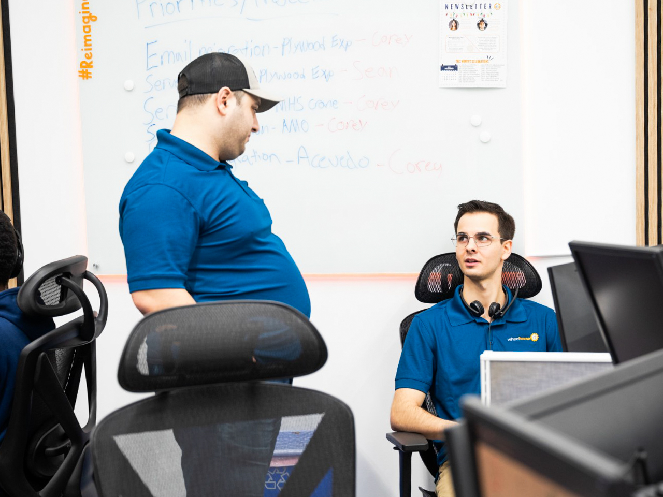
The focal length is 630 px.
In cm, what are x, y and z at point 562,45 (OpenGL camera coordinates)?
(96, 84, -259)

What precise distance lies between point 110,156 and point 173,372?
175 centimetres

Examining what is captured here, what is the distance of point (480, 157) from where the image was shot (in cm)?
261

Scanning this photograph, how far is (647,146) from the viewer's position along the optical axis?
8.57 feet

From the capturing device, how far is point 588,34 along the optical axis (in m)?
2.59

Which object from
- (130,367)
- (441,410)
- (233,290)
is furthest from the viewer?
(441,410)

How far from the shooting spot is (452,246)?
104 inches

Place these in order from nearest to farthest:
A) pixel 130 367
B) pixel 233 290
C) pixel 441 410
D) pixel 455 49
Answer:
pixel 130 367
pixel 233 290
pixel 441 410
pixel 455 49

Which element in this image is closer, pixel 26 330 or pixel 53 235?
pixel 26 330

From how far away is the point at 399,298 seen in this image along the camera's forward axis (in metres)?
2.66

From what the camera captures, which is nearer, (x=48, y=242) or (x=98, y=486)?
(x=98, y=486)

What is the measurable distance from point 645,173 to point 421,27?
111cm

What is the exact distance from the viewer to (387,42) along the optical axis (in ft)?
8.51

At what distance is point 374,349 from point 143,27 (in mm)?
1675

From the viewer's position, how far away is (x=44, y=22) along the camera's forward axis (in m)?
2.72

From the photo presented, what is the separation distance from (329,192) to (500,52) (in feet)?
2.98

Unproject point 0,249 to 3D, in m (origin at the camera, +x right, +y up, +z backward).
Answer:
(-0.93, 0.00, -1.77)

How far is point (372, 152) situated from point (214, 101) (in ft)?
3.39

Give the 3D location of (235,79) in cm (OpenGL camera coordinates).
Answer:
(-26, 46, -173)

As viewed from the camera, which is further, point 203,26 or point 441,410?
point 203,26

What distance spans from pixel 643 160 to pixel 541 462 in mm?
2408

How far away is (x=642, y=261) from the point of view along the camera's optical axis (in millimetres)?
986

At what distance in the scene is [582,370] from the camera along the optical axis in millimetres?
1316
